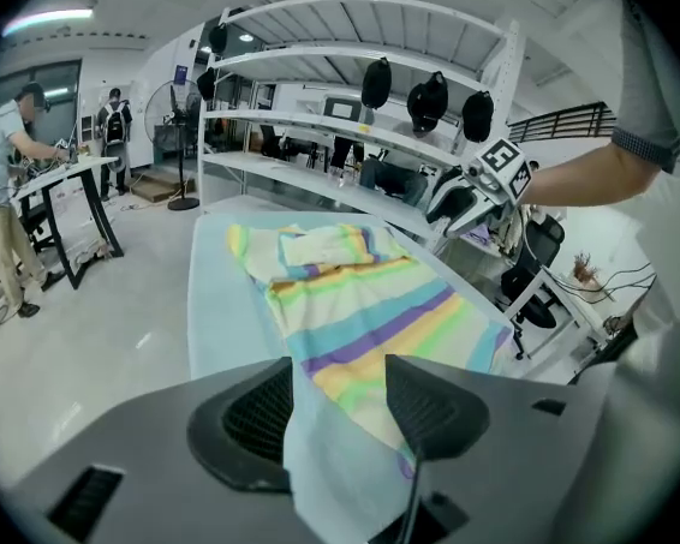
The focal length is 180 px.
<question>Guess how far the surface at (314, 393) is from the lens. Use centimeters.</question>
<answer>The surface at (314, 393) sits about 16.7 centimeters away.</answer>
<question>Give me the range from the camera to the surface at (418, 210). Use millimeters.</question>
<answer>The surface at (418, 210) sits about 1371 millimeters away.</answer>
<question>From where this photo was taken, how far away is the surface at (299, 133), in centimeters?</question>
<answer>I'd say 191.6 centimeters.</answer>
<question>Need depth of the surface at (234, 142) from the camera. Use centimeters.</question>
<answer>About 415.1 centimeters.</answer>
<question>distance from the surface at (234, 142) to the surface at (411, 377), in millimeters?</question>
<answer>Approximately 6400 millimeters.</answer>
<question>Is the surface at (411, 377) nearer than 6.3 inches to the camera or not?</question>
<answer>yep</answer>
